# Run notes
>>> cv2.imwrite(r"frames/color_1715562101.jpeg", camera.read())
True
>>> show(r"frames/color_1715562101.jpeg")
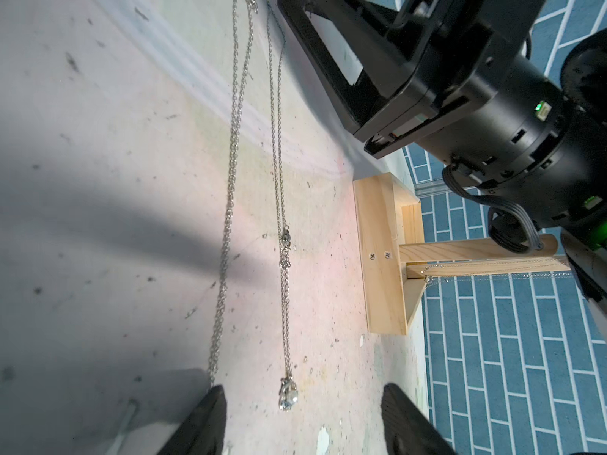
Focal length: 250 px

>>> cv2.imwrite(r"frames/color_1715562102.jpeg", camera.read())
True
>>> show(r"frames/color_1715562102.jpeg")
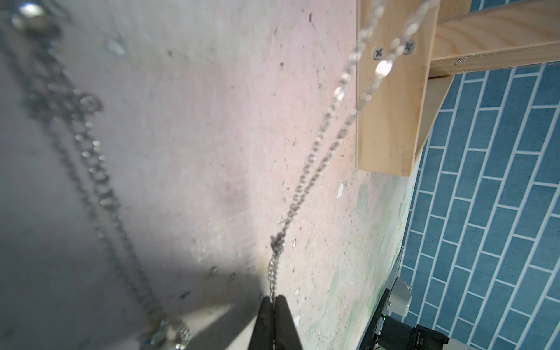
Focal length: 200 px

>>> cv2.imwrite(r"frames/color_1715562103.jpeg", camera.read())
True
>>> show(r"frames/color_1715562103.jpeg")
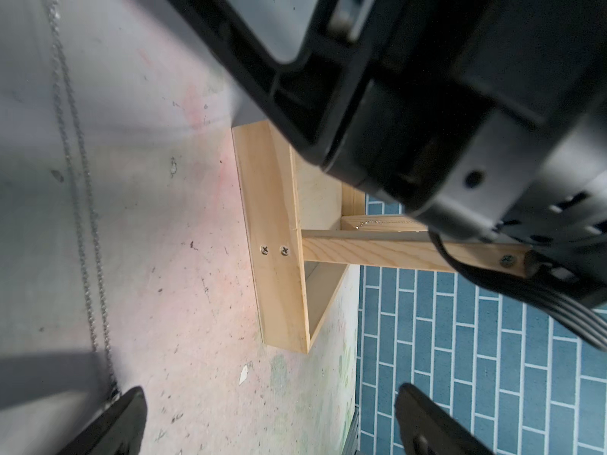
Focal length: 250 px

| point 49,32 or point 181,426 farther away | Point 181,426. |
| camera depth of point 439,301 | 65.8 cm. |
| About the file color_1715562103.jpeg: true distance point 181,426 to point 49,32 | 15.8 cm. |
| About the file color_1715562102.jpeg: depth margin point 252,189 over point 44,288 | 3.8 cm. |
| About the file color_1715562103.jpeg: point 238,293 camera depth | 16.5 cm. |
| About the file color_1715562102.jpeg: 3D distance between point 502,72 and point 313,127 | 65.4 cm. |
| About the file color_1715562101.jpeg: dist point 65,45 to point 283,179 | 9.9 cm. |
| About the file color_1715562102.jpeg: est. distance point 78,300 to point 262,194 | 6.0 cm. |
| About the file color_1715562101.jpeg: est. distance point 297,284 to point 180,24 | 12.6 cm. |
